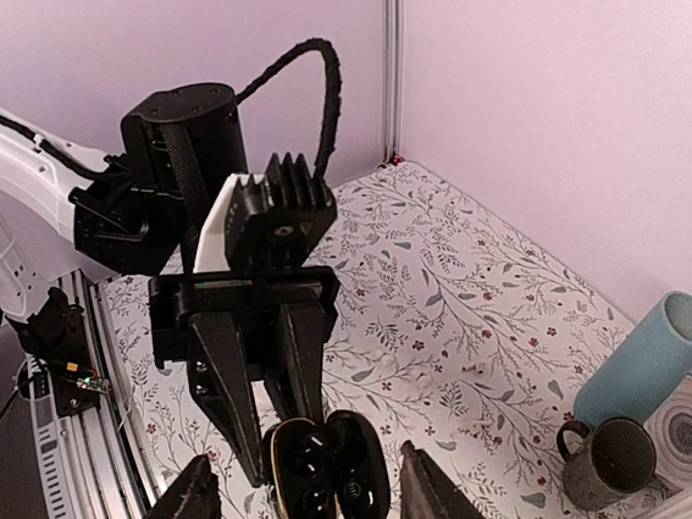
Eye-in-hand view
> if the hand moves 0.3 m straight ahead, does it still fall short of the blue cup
no
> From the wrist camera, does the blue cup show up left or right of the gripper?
right
